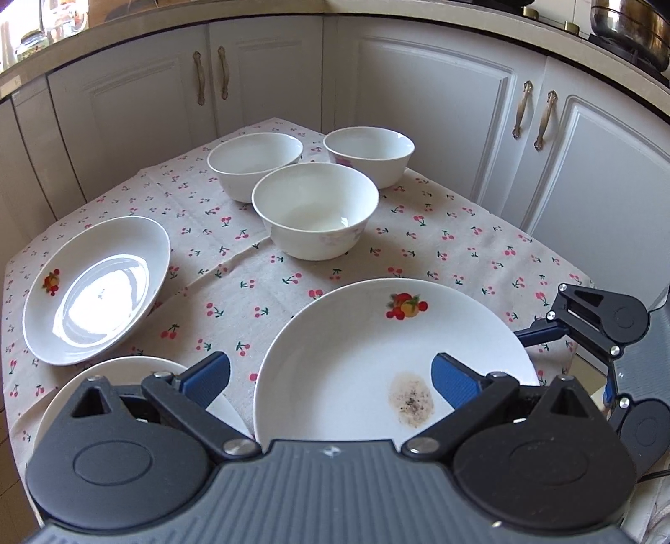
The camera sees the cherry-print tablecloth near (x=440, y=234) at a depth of 302mm.
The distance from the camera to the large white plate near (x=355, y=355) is 208mm.
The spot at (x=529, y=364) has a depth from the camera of 171mm.
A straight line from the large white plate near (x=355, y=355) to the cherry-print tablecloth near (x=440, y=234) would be 165mm long.
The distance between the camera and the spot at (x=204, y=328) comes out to 227mm.
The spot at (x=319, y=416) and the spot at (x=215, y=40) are 764mm apart.
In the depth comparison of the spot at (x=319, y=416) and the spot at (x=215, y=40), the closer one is the spot at (x=319, y=416).
